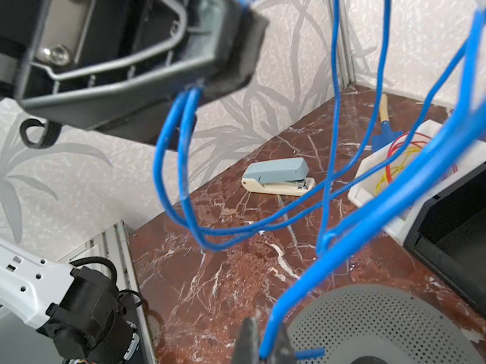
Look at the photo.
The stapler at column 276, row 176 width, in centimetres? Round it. 7 centimetres
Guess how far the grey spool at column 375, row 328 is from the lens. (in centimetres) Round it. 32 centimetres
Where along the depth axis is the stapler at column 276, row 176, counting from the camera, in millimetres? 595 millimetres
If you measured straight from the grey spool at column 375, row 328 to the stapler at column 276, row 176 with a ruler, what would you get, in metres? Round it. 0.32 metres
